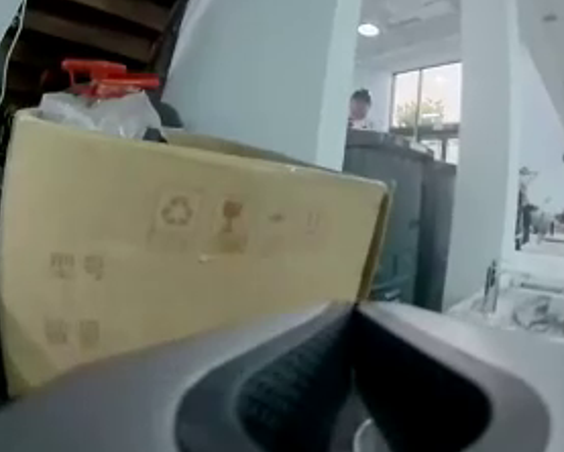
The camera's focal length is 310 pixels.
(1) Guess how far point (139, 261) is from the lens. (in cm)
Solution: 33.0 cm
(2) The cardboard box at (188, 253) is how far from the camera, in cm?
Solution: 35.3 cm
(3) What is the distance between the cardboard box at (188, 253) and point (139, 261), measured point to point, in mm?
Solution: 53 mm
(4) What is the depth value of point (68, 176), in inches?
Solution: 10.8 in
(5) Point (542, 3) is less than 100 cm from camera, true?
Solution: no
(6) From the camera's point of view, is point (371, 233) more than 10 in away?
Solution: yes
